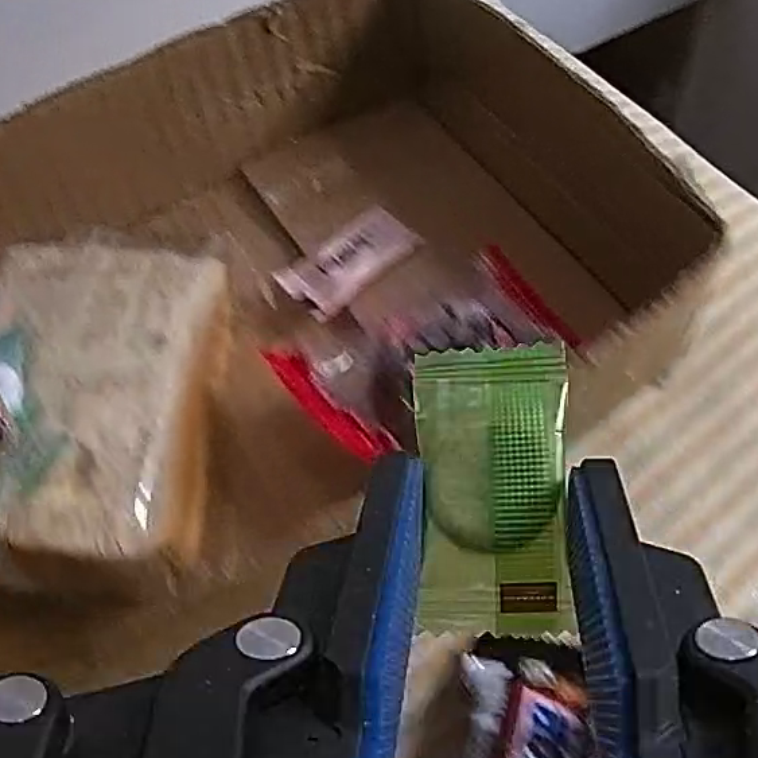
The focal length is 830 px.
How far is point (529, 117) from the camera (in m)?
0.28
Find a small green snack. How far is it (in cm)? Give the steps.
Location: (482, 408)
Endpoints: (488, 350), (496, 629)
Size in the image = √((496 − 488)² + (629 − 350)²) = 279 px
True size ≈ 4.5 cm
Depth = focal length × true size ÷ size in the image = 830 × 4.5 ÷ 279 = 13.4 cm
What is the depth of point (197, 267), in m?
0.24
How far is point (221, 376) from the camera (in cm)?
23.6
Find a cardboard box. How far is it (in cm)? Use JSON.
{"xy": [244, 140], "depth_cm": 30.0}
